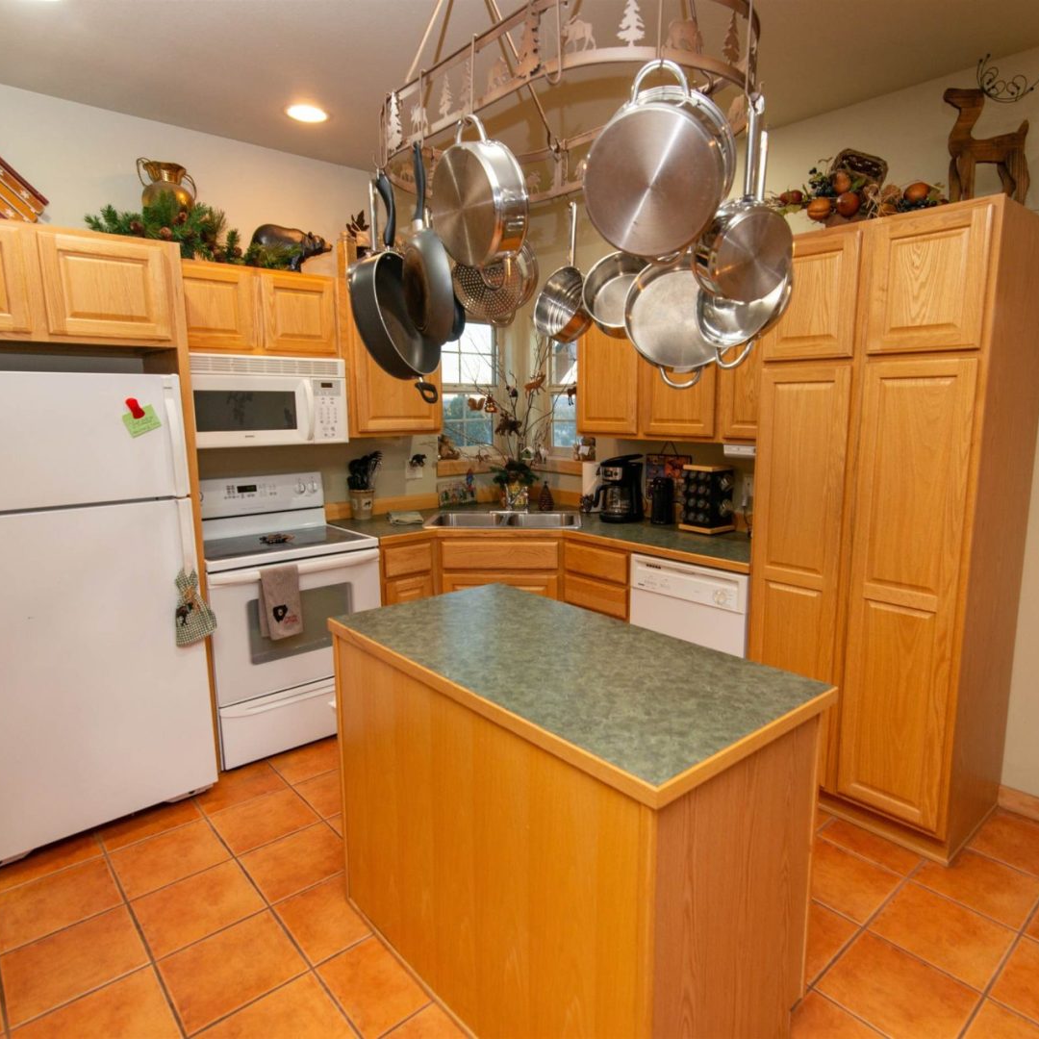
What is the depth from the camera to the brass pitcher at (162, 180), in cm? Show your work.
Edges: (141, 183), (195, 183)
True size across the line of sight ≈ 22.1 cm
Size in pixels = 195 − 141 = 54 px
Focal length ≈ 690 px
Depth = focal length × true size ÷ size in pixels = 690 × 22.1 ÷ 54 = 282.4 cm
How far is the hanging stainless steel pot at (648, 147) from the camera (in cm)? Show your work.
Edges: (707, 97), (610, 245)
True size across the line of sight ≈ 29.4 cm
Size in pixels = √((707 − 610)² + (245 − 97)²) = 177 px
Depth = focal length × true size ÷ size in pixels = 690 × 29.4 ÷ 177 = 114.6 cm
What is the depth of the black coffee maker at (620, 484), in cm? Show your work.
Edges: (619, 455), (619, 522)
True size across the line of sight ≈ 36.4 cm
Size in pixels = 522 − 455 = 67 px
Depth = focal length × true size ÷ size in pixels = 690 × 36.4 ÷ 67 = 374.9 cm
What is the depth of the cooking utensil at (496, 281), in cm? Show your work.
Edges: (458, 300), (539, 276)
True size across the line of sight ≈ 19.9 cm
Size in pixels = √((539 − 458)² + (300 − 276)²) = 84 px
Depth = focal length × true size ÷ size in pixels = 690 × 19.9 ÷ 84 = 163.5 cm
